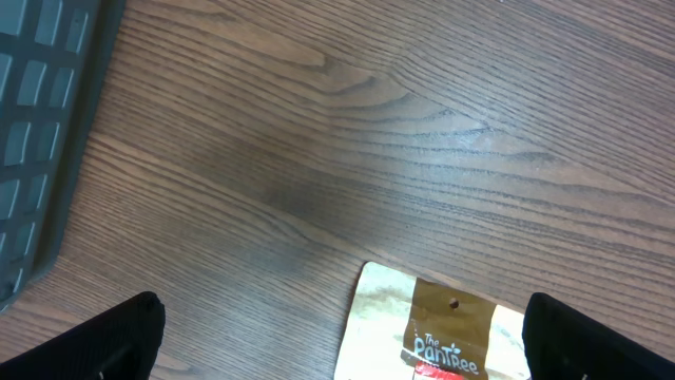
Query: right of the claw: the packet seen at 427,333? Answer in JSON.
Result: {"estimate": true}
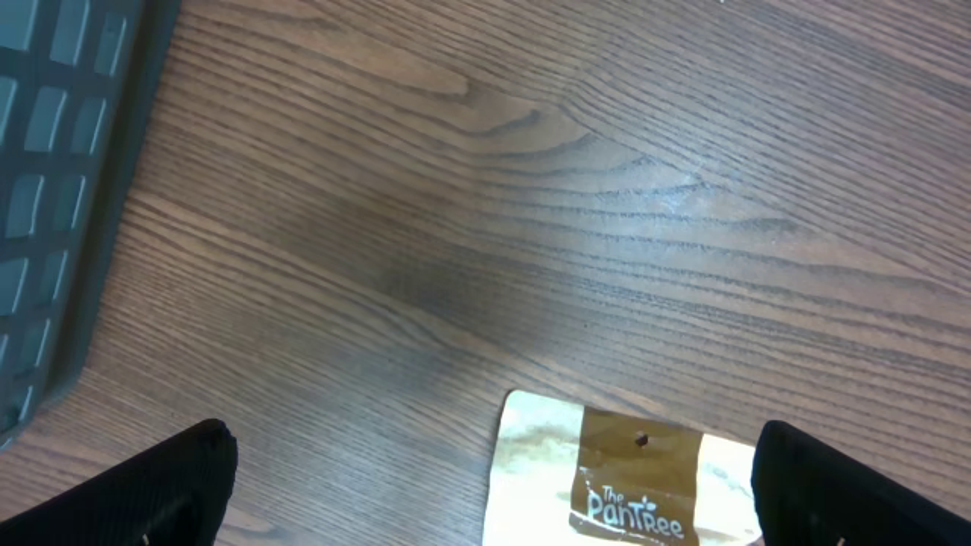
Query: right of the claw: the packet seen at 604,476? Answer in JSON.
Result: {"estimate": true}
